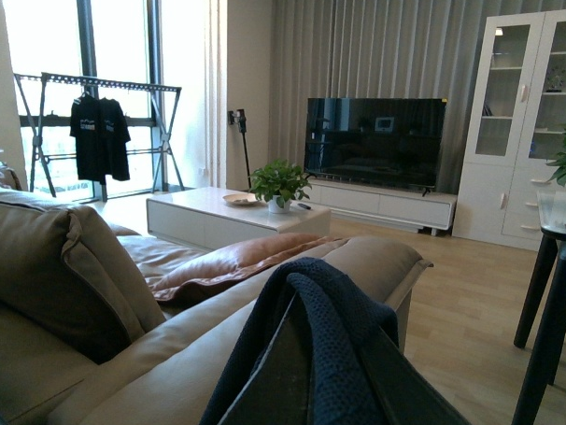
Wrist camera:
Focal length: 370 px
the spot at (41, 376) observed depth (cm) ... 47
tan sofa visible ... yes
